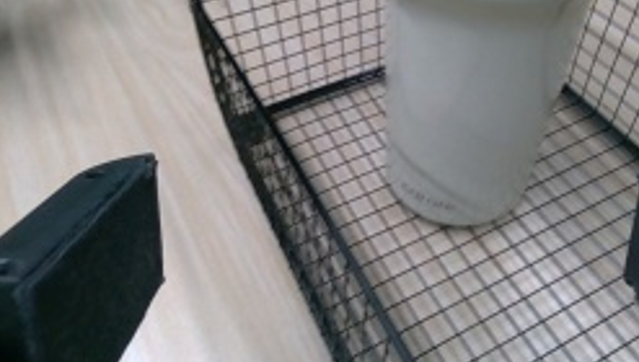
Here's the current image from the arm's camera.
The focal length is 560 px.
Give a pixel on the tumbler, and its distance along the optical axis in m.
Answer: 495,24, 0.189 metres
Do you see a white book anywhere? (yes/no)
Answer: no
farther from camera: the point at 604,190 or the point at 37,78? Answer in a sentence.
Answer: I think the point at 37,78.
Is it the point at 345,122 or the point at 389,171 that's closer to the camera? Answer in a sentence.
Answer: Pretty sure it's the point at 389,171.
